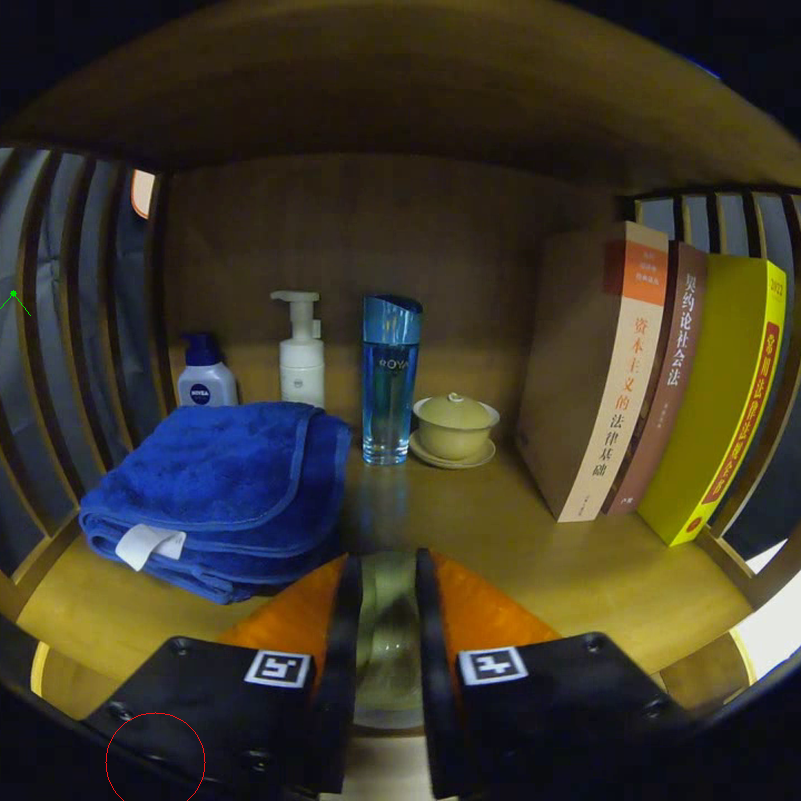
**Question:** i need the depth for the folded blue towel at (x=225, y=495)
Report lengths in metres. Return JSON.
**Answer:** {"result_m": 0.202}

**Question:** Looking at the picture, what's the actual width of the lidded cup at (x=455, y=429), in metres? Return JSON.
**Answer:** {"result_m": 0.071}

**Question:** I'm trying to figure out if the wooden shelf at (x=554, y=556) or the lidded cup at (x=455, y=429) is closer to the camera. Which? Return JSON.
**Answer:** {"result": "wooden shelf"}

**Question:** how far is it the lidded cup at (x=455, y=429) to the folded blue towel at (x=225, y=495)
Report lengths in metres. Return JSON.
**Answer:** {"result_m": 0.210}

